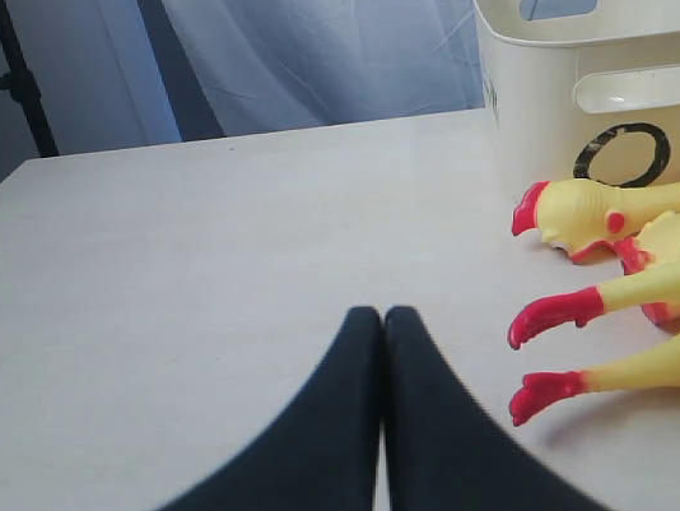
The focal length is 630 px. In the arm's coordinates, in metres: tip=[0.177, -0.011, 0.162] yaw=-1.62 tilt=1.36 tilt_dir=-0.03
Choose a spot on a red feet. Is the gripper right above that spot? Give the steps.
Red feet: at (553, 315)
Where the gripper would land: below the picture
Gap right in the picture ≈ 0.067 m
Gap up in the picture ≈ 0.126 m
Picture right, in the arm's axes = (cos(yaw), sin(yaw)) = (cos(-1.62), sin(-1.62)) = (-0.049, -0.999)
Picture up, in the arm's axes = (-sin(yaw), cos(yaw)) = (0.999, -0.049)
Move = gap right × picture right + gap up × picture up = 0.067 × (-0.049, -0.999) + 0.126 × (0.999, -0.049) = (0.123, -0.073) m
Target = tip + move = (0.177, -0.011) + (0.123, -0.073) = (0.300, -0.084) m
Length of the move = √(0.123² + (-0.073)²) = 0.143 m
Lined up (within 0.02 m)? 0.143 ≥ 0.02, so no
